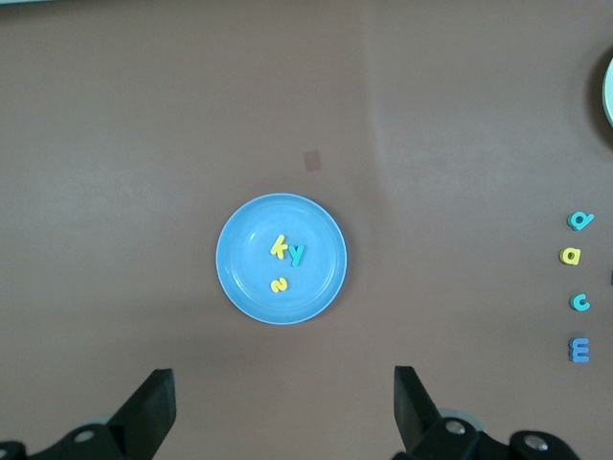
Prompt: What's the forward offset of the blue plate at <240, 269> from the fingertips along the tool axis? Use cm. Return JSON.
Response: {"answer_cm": 41}

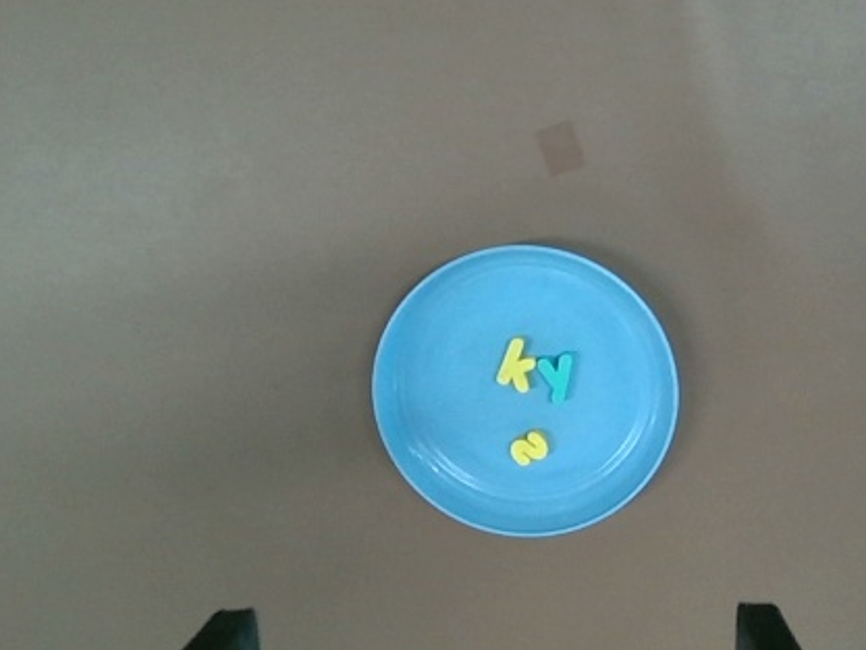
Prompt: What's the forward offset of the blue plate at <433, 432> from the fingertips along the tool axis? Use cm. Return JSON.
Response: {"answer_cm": 38}

